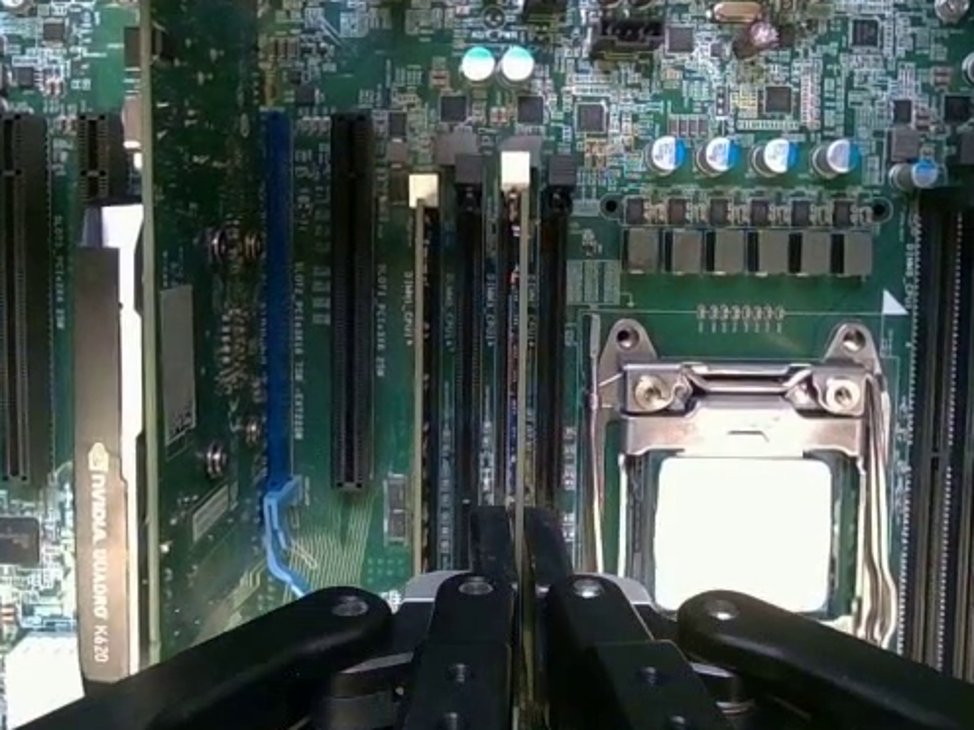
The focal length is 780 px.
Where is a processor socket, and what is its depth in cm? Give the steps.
Position in the image: (738, 461)
Edge pixels: (619, 479), (889, 484)
Size in the image = √((889 - 619)² + (484 - 479)²) = 270 px
True size ≈ 6.7 cm
Depth = focal length · true size / size in the image = 780 · 6.7 / 270 = 19.4 cm
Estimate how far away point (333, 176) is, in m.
0.189
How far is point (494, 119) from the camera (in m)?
0.189
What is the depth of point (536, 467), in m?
0.191
